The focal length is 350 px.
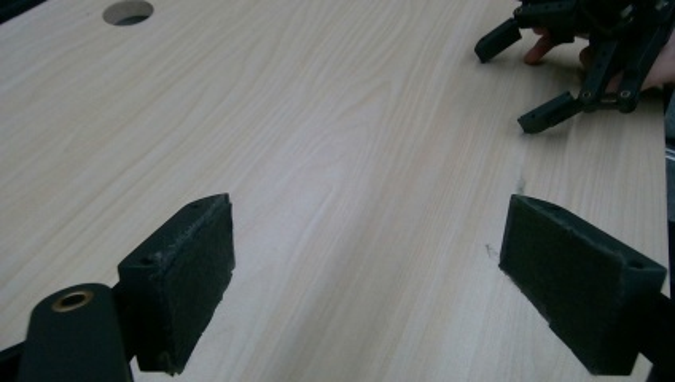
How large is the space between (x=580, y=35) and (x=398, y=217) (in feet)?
0.768

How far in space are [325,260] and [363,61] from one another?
203 millimetres

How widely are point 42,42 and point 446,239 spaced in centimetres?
40.6

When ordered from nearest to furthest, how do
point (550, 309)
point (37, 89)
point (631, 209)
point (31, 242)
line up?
point (550, 309) → point (31, 242) → point (631, 209) → point (37, 89)

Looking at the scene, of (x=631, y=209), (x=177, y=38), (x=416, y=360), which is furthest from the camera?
(x=177, y=38)

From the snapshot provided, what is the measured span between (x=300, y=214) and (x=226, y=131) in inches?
3.80

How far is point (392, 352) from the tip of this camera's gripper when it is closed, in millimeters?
119

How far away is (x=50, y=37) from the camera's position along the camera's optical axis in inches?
13.00

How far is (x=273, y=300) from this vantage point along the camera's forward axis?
20.7 centimetres

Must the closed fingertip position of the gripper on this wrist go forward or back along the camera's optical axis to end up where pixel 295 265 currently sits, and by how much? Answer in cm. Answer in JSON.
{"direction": "forward", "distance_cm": 10.6}

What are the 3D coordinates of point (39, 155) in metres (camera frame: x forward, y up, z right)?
(0.256, 0.027, -0.223)

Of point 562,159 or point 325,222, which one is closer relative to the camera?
point 325,222

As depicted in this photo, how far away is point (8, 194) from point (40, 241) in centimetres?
4.9

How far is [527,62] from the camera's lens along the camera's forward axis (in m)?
0.340

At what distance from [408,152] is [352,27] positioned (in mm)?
168

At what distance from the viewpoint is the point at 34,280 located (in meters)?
0.206

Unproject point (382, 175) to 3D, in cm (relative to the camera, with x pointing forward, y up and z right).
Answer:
(26.0, 1.2, 3.4)

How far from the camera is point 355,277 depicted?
217 millimetres

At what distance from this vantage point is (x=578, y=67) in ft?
1.122

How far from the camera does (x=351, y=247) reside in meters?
0.228

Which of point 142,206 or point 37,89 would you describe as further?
point 37,89

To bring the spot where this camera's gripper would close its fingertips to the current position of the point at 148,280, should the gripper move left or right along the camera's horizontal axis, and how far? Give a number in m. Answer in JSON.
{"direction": "left", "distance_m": 0.044}

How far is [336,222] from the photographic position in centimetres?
23.7

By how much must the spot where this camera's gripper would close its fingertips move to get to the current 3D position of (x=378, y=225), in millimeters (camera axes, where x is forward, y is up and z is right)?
(124, -16, 18)

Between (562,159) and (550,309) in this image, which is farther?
(562,159)

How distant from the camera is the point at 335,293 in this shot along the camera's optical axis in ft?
0.693

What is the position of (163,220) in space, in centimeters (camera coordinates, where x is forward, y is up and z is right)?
(23.1, -2.0, -11.7)
